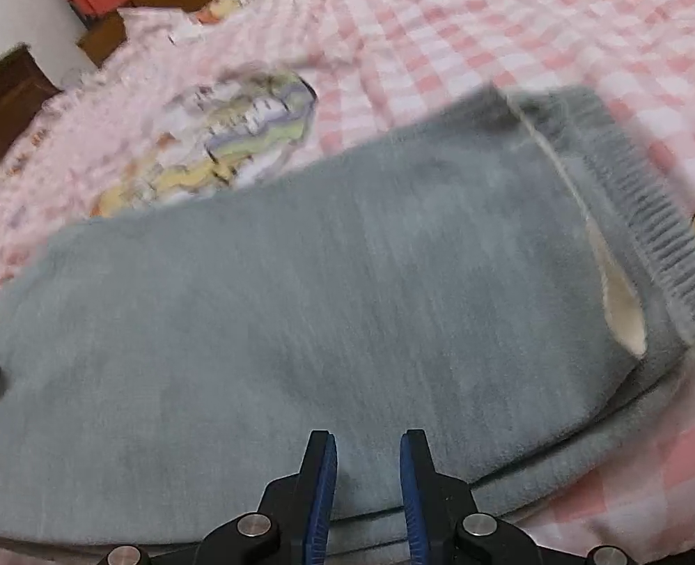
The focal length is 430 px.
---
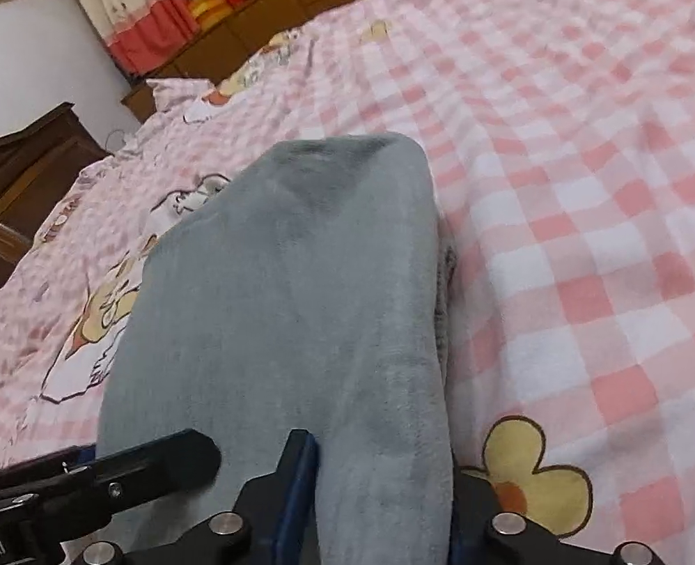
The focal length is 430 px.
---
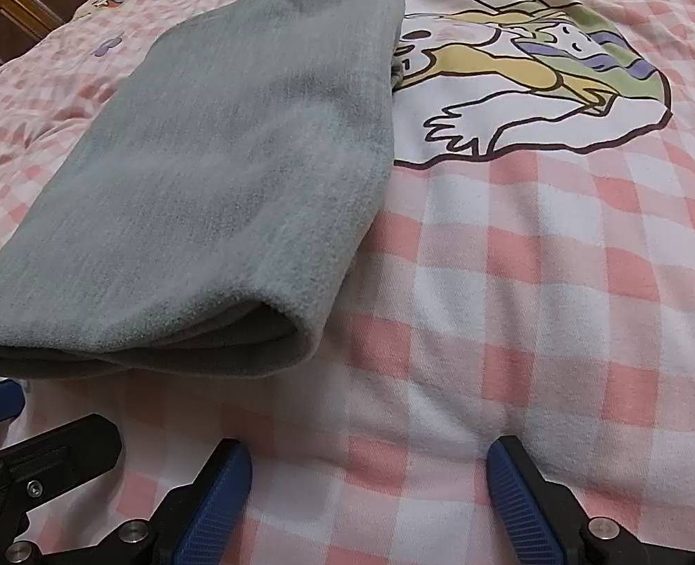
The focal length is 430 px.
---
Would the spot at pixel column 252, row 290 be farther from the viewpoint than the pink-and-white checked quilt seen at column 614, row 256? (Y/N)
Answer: N
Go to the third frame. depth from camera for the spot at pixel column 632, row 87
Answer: About 167 mm from the camera.
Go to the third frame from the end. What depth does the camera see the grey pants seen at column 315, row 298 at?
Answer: That's 159 mm.
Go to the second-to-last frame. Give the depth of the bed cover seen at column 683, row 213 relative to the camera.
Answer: Maybe 126 mm.
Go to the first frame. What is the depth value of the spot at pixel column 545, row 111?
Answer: Estimated at 153 mm.
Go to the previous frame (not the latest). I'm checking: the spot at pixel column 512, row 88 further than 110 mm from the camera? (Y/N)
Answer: Y
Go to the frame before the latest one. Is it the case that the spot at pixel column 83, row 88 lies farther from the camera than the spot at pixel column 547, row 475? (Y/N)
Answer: Y
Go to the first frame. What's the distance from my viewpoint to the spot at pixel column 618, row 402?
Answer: It's 92 mm away.
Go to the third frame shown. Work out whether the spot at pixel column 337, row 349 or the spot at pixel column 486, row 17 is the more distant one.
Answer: The more distant is the spot at pixel column 486, row 17.
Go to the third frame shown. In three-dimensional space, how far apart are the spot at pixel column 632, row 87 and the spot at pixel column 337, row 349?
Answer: It comes to 196 mm.
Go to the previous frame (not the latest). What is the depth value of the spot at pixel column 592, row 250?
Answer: I'd say 129 mm.
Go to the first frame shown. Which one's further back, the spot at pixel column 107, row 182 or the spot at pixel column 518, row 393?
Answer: The spot at pixel column 107, row 182, by depth.
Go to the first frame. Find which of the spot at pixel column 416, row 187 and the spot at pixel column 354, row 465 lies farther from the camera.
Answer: The farther one is the spot at pixel column 416, row 187.
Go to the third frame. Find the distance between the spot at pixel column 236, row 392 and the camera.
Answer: Depth: 117 mm.
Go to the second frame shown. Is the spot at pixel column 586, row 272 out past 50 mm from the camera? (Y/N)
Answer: Y
